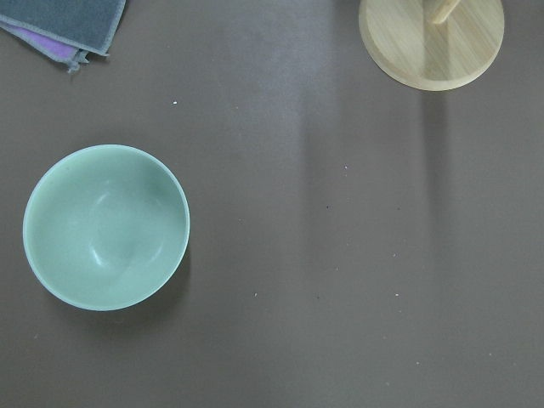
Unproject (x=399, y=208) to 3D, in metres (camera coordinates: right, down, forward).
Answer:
(0.124, 0.006, 0.385)

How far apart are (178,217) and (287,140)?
13.3 centimetres

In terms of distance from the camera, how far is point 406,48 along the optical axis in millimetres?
397

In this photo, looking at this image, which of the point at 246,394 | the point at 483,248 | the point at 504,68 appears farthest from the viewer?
the point at 504,68

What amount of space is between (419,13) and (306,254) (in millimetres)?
272

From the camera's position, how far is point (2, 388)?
0.353 metres

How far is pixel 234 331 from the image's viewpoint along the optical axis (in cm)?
36.6

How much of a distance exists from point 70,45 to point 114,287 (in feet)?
0.803

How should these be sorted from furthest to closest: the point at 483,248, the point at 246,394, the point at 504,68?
1. the point at 504,68
2. the point at 483,248
3. the point at 246,394

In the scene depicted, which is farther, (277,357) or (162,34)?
(162,34)

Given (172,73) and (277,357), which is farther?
(172,73)

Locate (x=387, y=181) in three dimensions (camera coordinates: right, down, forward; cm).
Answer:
(11.3, -2.1, 38.9)

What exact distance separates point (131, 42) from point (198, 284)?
0.254m

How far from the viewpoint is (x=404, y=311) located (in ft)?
1.221

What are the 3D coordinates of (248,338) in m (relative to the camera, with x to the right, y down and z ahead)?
(-0.023, 0.126, 0.365)

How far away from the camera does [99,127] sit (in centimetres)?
38.9

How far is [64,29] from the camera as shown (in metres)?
0.393

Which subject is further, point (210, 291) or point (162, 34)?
point (162, 34)

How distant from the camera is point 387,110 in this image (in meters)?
0.399

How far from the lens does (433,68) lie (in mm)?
395

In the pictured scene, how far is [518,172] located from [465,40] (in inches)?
5.70

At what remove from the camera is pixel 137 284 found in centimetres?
34.4

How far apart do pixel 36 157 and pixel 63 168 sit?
0.254ft
